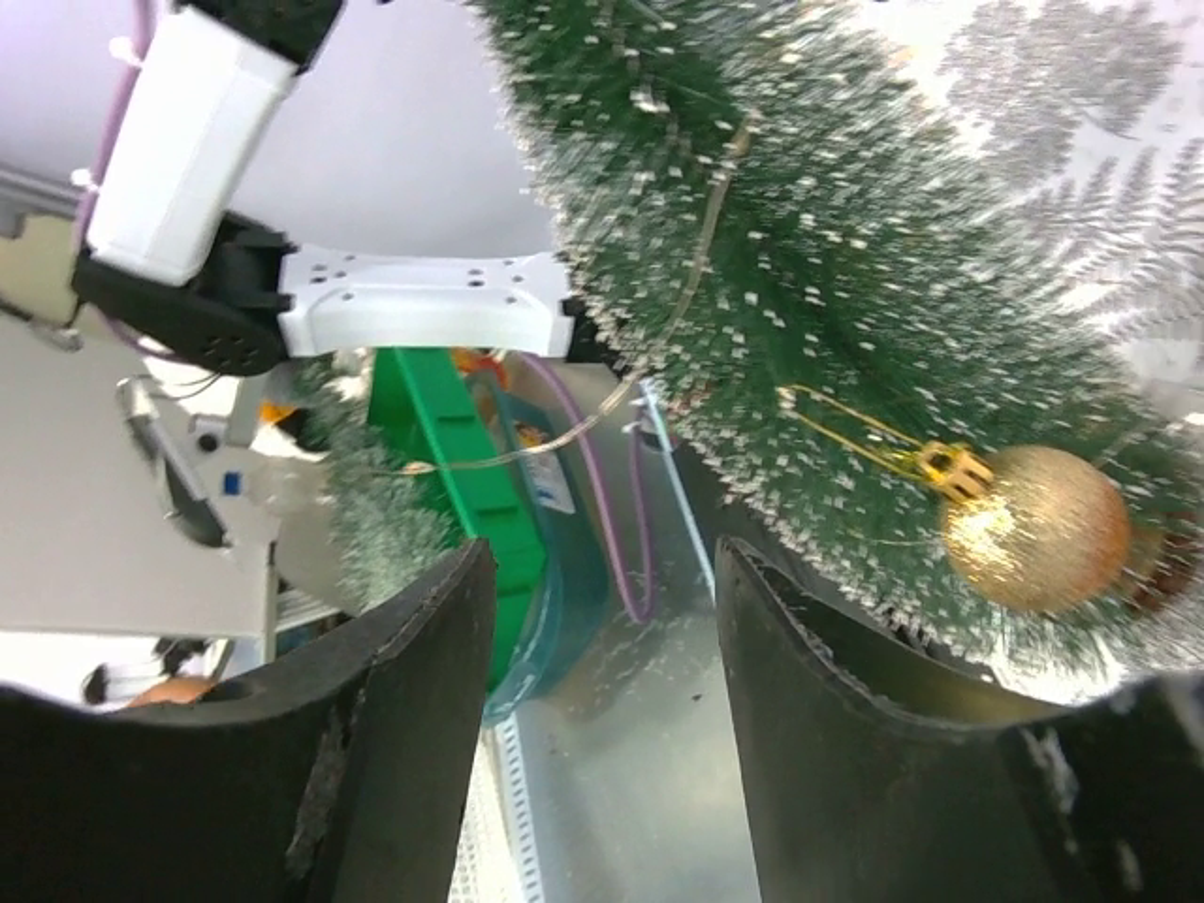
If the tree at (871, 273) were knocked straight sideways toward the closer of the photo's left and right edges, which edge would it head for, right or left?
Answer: right
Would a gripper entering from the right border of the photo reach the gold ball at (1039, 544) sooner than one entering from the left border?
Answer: yes
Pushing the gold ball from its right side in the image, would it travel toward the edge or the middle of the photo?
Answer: the middle
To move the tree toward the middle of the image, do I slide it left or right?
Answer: left
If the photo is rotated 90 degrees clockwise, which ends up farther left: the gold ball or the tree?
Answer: the gold ball
